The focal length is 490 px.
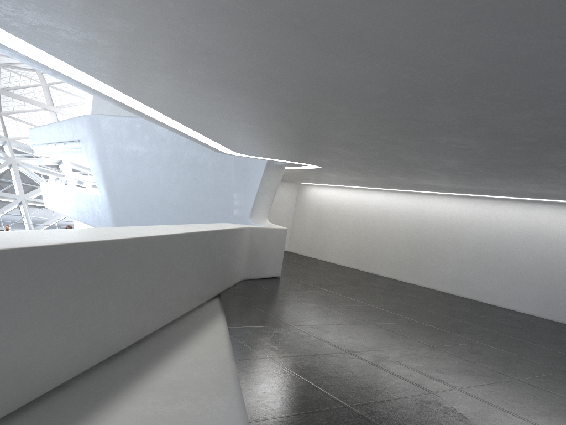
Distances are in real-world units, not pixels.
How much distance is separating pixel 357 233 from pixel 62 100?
133ft

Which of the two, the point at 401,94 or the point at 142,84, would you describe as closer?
the point at 401,94

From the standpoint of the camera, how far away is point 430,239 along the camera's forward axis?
20.2 m

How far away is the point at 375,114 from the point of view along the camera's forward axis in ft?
22.6

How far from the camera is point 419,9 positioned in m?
3.42

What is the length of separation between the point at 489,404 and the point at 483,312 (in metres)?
9.25

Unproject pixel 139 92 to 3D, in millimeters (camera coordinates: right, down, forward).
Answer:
(-2127, -1776, 7242)

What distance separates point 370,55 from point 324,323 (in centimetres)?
744

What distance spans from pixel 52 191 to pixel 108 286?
3219 cm

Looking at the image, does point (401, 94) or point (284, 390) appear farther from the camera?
point (284, 390)

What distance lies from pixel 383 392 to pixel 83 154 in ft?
83.3

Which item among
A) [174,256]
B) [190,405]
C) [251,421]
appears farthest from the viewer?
[174,256]

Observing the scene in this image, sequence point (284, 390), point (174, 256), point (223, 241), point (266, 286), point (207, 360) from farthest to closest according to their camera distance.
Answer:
point (266, 286) > point (223, 241) > point (174, 256) > point (207, 360) > point (284, 390)

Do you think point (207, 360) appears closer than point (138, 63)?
No

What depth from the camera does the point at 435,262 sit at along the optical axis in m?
19.9

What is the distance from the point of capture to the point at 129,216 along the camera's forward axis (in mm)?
23627

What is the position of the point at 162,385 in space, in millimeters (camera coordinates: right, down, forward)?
(-1565, 2238, 6352)

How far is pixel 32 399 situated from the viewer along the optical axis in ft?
17.2

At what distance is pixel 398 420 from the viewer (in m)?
6.07

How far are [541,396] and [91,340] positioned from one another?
6903 millimetres

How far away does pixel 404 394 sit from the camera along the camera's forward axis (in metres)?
7.04

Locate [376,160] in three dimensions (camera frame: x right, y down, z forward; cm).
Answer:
(234, -131, 1230)

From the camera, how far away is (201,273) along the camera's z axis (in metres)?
10.7
